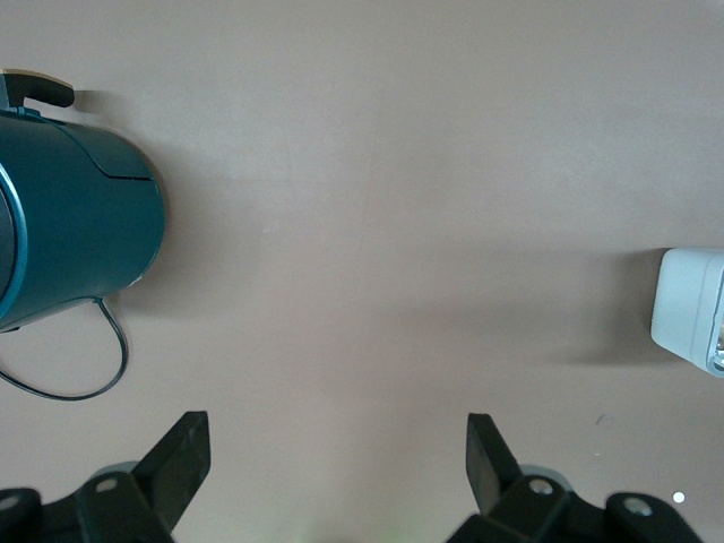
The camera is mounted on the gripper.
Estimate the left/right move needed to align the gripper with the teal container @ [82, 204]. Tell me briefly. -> Should be 10.6 inches to the left.
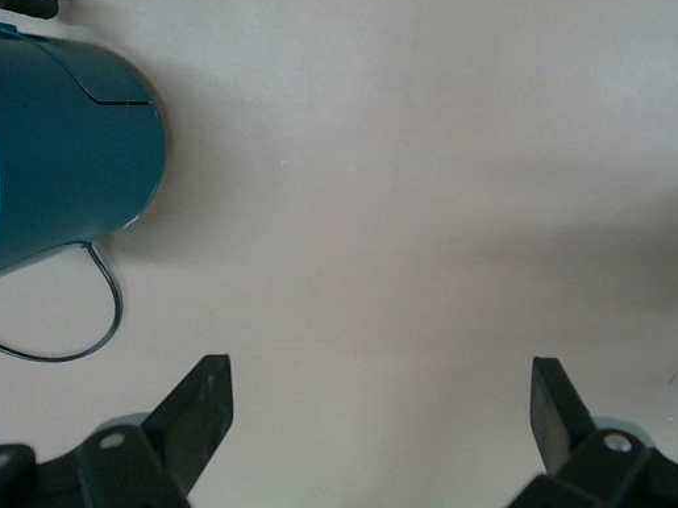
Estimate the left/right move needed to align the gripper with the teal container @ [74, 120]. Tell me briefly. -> Should be 11.1 inches to the left.
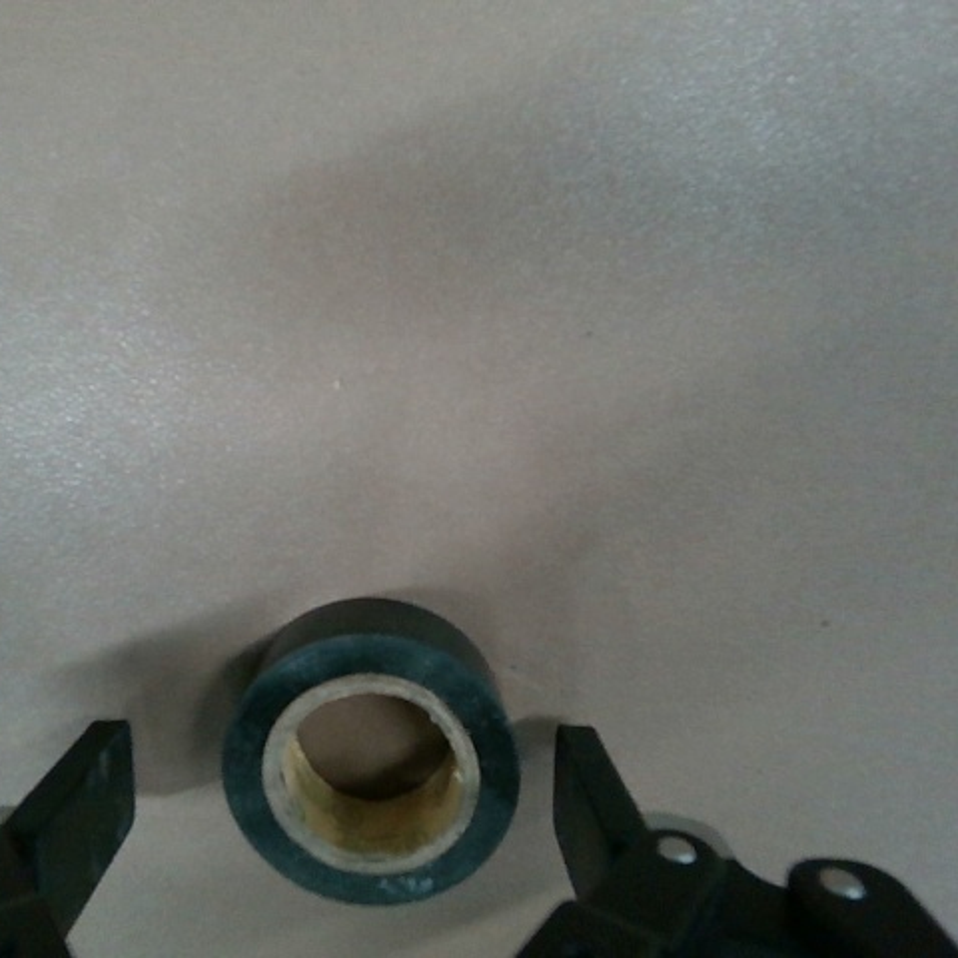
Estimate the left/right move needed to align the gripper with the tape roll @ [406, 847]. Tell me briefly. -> Should be 0.5 inches to the right.
